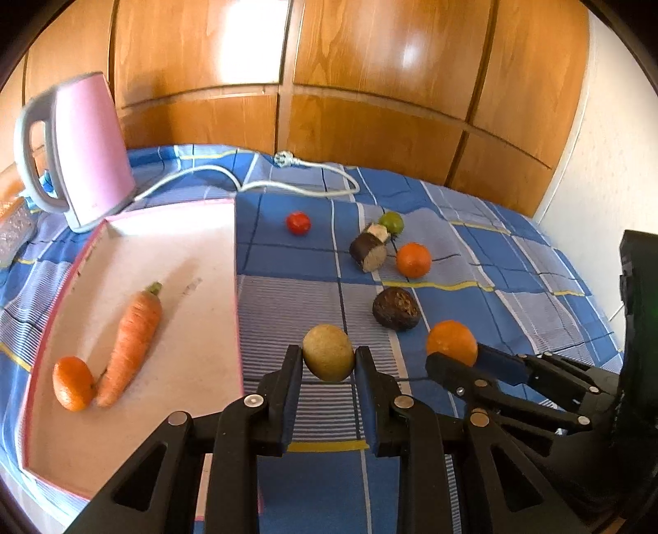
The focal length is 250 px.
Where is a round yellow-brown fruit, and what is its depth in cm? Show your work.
Position in the image: (328, 352)
Edges: (328, 324), (328, 381)
Size in pixels = 381 − 324 = 57 px
Physical size ≈ 2.8 cm
Depth = focal length × physical size ÷ size in pixels = 250 × 2.8 ÷ 57 = 12.3 cm
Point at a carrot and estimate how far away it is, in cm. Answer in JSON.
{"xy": [130, 343], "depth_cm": 13.6}
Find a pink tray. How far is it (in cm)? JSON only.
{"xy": [198, 242], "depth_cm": 25.1}
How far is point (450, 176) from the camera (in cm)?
50.3
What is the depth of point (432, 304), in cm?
24.5
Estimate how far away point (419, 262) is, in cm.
25.2
